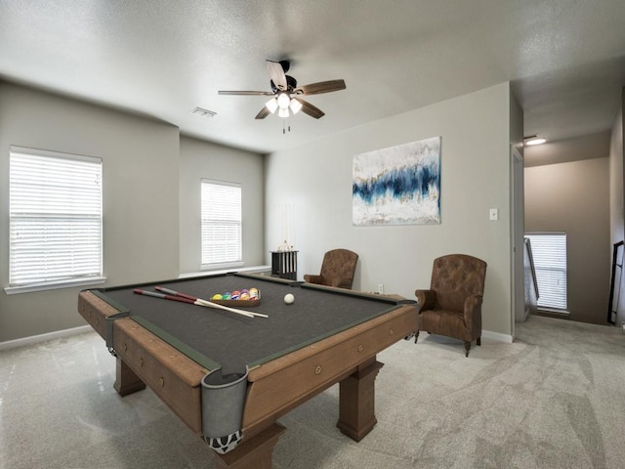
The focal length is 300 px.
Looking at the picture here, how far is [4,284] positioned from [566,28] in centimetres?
566

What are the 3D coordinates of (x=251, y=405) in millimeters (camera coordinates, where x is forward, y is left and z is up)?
(878, 176, -491)

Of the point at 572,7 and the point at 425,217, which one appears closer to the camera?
the point at 572,7

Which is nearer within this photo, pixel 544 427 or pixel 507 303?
pixel 544 427

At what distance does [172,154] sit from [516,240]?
479cm

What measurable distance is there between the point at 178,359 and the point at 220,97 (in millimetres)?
3232

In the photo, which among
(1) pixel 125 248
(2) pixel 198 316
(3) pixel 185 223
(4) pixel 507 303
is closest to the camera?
(2) pixel 198 316

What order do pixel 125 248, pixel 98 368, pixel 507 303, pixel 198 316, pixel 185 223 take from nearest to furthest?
pixel 198 316
pixel 98 368
pixel 507 303
pixel 125 248
pixel 185 223

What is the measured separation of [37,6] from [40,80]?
1372 millimetres

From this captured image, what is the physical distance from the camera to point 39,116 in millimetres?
3361

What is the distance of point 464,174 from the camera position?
11.5 feet

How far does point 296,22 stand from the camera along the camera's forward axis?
89.3 inches

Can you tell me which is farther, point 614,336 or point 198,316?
point 614,336

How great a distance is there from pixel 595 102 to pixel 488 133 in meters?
1.61

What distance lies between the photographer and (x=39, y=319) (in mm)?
3375

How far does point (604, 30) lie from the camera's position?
2.37 meters

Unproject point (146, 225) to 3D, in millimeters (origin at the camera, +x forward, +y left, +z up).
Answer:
(4172, 2266, 127)

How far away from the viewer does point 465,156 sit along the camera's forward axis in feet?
11.5

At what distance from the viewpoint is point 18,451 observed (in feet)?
5.55

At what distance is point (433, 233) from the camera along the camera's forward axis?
375 centimetres

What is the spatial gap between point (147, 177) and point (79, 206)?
88 cm

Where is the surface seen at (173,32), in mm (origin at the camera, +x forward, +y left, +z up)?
(2367, 1081, 1567)

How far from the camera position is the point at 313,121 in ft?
14.1
